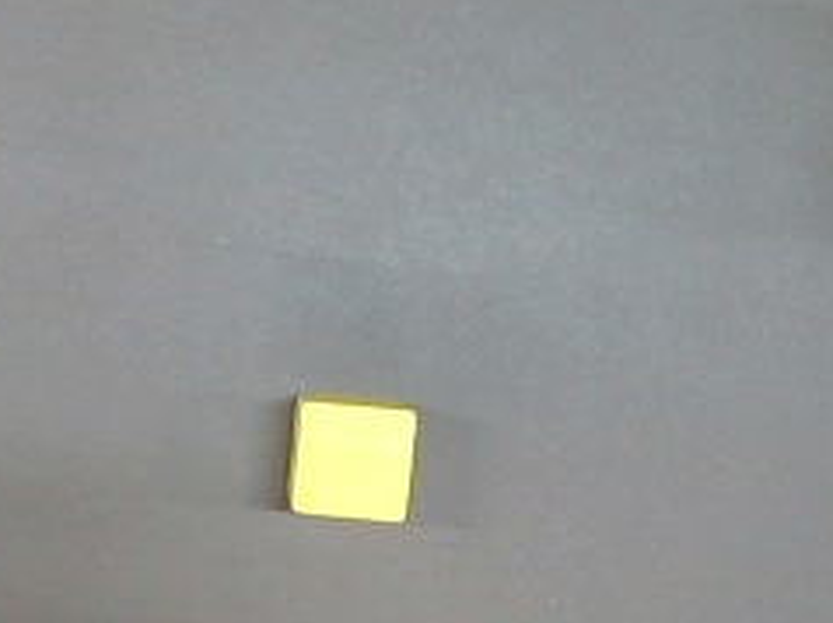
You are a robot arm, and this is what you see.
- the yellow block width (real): 5.1 centimeters
